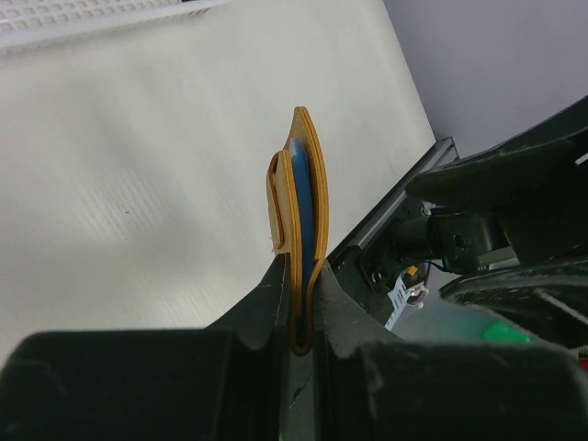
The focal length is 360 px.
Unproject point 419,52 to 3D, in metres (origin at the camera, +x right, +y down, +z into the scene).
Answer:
(0.224, -0.313, 0.662)

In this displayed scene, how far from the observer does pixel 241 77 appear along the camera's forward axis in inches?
14.68

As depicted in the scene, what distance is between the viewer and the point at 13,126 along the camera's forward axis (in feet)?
0.771

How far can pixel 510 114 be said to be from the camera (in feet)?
2.076

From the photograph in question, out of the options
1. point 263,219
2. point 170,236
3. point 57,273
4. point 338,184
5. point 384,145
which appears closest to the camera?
point 57,273

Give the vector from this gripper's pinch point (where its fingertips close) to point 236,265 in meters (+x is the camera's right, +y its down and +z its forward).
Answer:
(-0.060, 0.023, 0.192)

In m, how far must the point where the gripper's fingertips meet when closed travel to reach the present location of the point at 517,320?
0.105

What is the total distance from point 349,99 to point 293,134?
397mm

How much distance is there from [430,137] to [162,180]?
0.526 m

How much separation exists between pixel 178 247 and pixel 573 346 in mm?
270

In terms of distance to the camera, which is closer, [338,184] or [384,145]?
[338,184]

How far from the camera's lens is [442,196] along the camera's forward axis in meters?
0.191

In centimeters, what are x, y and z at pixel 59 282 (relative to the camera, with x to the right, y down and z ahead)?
(-16.3, 4.2, 24.2)

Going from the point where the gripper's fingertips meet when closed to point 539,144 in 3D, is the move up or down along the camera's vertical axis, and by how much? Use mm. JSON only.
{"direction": "up", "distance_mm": 57}

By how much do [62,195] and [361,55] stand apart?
1.484 feet

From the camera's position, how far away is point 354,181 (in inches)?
19.10

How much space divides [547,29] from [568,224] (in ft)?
1.705

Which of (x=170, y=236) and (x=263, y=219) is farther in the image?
(x=263, y=219)

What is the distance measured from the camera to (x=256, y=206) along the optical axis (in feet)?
1.201

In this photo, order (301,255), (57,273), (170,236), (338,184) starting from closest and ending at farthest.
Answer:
1. (301,255)
2. (57,273)
3. (170,236)
4. (338,184)

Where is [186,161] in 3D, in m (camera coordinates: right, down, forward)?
(-0.099, -0.053, 0.319)

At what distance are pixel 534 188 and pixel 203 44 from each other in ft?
1.012

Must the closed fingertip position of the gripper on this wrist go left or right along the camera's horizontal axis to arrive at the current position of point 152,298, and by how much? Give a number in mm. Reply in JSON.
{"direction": "left", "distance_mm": 117}

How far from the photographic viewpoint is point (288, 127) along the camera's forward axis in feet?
1.352

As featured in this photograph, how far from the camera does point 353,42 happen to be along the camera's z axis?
52.6 centimetres

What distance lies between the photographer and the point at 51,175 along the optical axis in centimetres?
24.6
